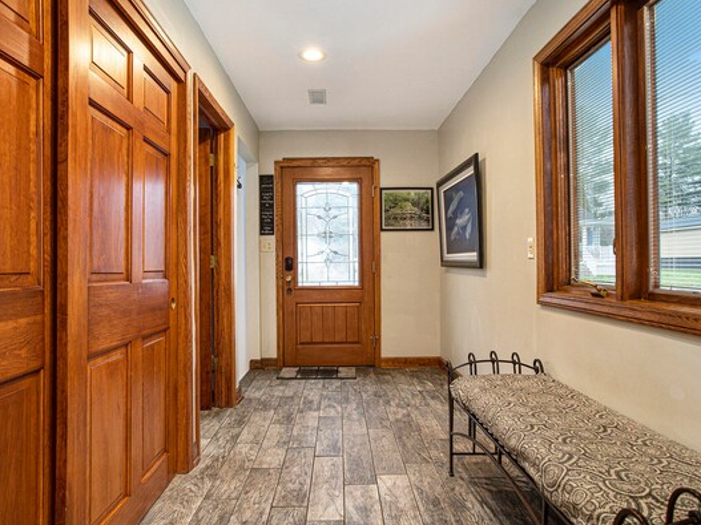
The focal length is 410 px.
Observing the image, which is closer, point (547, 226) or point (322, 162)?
point (547, 226)

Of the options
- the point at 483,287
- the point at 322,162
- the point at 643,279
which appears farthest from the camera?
the point at 322,162

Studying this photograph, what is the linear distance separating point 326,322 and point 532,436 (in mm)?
3029

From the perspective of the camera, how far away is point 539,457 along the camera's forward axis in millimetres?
1224

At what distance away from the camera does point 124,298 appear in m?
1.54

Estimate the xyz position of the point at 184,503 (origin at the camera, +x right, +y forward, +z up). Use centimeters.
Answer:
(-76, 184, -109)

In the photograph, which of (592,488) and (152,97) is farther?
(152,97)

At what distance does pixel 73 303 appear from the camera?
3.96 ft

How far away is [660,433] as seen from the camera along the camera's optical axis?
1424 mm

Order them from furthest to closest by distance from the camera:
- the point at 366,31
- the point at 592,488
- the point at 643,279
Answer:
the point at 366,31 > the point at 643,279 > the point at 592,488

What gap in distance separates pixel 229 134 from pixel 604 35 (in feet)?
7.84

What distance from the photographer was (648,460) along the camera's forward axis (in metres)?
1.18

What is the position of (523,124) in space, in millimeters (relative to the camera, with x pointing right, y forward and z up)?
(992, 2379, 796)

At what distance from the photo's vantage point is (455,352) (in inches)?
147

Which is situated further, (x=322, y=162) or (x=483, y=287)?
(x=322, y=162)

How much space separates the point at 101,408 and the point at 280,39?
2246 mm

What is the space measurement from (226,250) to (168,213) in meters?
1.09

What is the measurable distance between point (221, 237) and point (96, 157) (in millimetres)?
1675

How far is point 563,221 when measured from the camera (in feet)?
7.05

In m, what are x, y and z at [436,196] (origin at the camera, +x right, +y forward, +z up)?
(0.88, 4.21, 0.68)

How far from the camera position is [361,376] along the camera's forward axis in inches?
154

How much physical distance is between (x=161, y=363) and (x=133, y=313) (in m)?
0.41

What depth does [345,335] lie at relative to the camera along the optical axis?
4.27 meters
